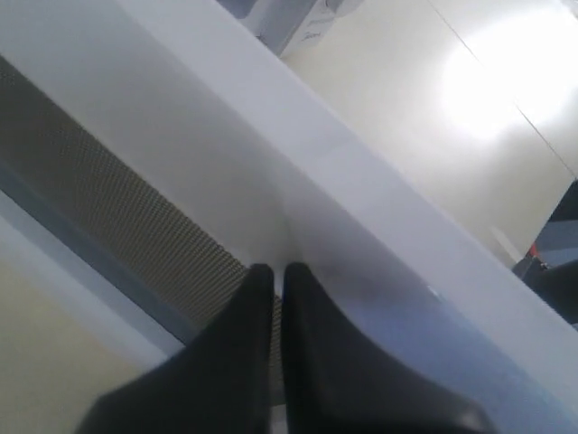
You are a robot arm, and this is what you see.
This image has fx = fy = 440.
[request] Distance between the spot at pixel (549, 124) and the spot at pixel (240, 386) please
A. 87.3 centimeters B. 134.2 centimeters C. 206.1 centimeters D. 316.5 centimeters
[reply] A
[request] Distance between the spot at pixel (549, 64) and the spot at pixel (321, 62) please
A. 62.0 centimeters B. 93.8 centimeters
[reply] A
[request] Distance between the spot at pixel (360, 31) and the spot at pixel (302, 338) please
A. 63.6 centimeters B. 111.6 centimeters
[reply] A
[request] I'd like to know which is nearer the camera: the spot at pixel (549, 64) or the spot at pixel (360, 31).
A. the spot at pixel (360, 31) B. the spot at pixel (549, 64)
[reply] A
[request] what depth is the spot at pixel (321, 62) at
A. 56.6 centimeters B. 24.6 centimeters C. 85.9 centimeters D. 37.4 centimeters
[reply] A
